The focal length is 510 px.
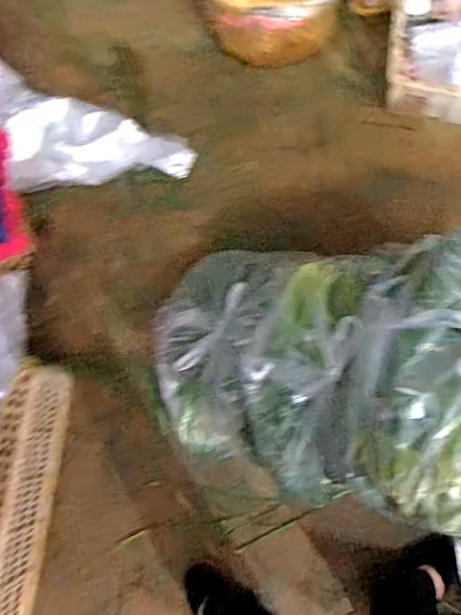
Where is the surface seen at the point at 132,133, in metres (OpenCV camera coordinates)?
(-0.251, -0.457, 1.317)

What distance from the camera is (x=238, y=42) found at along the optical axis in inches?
49.95

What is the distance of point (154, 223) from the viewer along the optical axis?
128.2 cm

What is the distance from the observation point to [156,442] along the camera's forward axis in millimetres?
1126

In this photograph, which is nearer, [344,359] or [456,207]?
[344,359]

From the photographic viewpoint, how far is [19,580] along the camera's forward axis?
3.393 feet

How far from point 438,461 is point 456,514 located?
0.077m

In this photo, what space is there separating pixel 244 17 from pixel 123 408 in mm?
988

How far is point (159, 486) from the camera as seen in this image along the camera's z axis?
110.0cm

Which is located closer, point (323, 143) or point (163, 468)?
point (163, 468)

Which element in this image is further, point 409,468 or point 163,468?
point 163,468

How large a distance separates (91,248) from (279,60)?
67.7 centimetres

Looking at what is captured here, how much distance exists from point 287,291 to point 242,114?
64.6 centimetres

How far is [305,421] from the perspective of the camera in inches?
33.81

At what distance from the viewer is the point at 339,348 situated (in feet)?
2.879

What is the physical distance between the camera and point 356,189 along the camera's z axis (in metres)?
1.243

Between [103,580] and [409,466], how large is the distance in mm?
729

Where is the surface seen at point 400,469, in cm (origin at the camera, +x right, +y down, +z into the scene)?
(23.2, 21.7, 67.8)

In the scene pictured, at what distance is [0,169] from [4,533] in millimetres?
726

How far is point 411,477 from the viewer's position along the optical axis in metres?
0.672

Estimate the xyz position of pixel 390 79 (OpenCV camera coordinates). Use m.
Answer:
(0.384, -0.546, 1.148)

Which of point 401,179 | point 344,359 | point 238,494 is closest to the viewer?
point 344,359

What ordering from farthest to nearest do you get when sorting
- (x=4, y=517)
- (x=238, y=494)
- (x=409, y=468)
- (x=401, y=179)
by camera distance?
1. (x=401, y=179)
2. (x=238, y=494)
3. (x=4, y=517)
4. (x=409, y=468)
